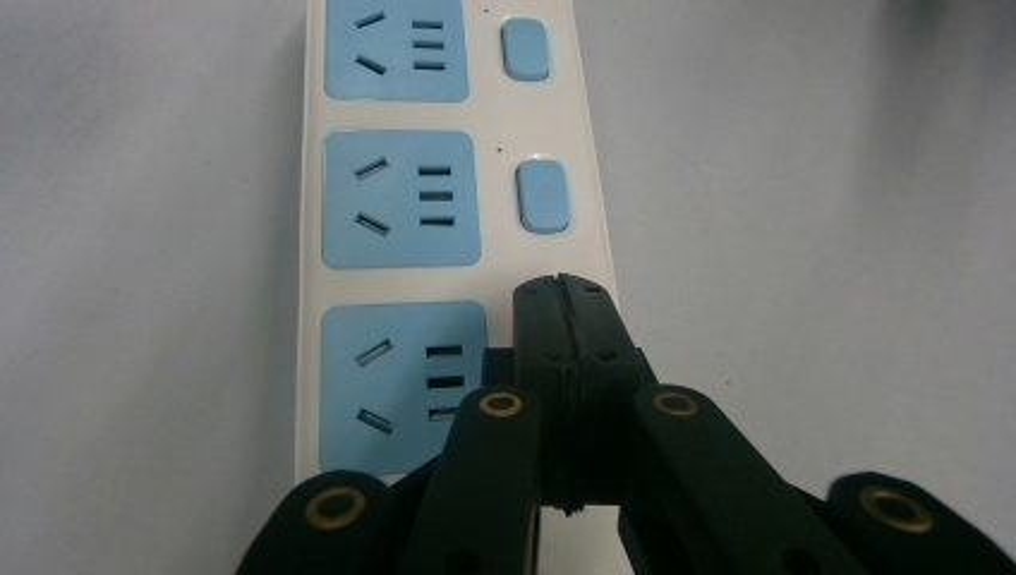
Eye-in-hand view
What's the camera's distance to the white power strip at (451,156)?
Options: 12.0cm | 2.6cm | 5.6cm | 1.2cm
12.0cm
